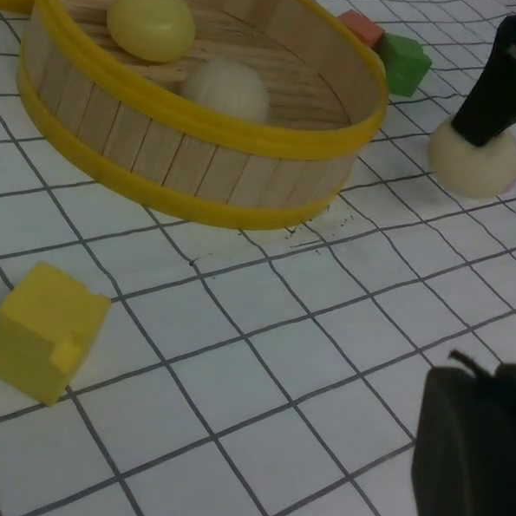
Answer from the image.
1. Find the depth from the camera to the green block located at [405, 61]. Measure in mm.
603
